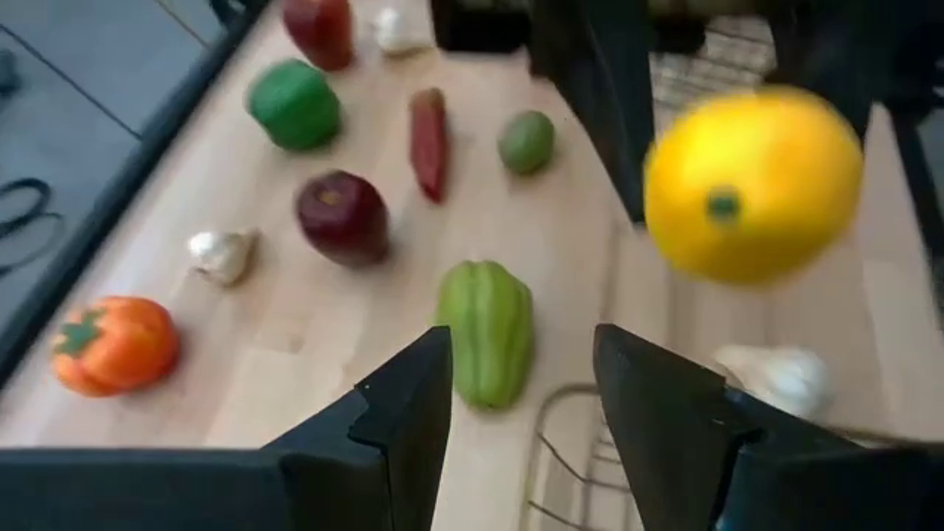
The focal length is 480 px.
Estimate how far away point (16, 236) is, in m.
1.72
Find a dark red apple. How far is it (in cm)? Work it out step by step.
Position in the image: (339, 204)
Edges: (328, 172), (359, 266)
Size in pixels = sqrt((359 - 328)^2 + (266 - 172)^2) = 99 px
Real size ≈ 7.9 cm
Distance from the camera = focal length * real size / size in pixels = 480 * 7.9 / 99 = 38.3 cm
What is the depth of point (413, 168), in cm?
47.6
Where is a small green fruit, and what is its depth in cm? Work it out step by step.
Position in the image: (525, 140)
Edges: (526, 112), (526, 173)
Size in pixels = 173 - 112 = 61 px
Real size ≈ 5.4 cm
Distance from the camera = focal length * real size / size in pixels = 480 * 5.4 / 61 = 42.5 cm
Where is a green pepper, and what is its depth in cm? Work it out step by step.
Position in the image: (483, 310)
Edges: (485, 261), (485, 407)
Size in pixels = 407 - 261 = 146 px
Real size ≈ 10.3 cm
Distance from the camera = focal length * real size / size in pixels = 480 * 10.3 / 146 = 33.9 cm
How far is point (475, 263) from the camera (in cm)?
35.8
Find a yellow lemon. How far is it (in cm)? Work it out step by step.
Position in the image: (755, 160)
Edges: (753, 93), (753, 283)
Size in pixels = 283 - 93 = 190 px
Real size ≈ 4.4 cm
Distance from the camera = focal length * real size / size in pixels = 480 * 4.4 / 190 = 11.1 cm
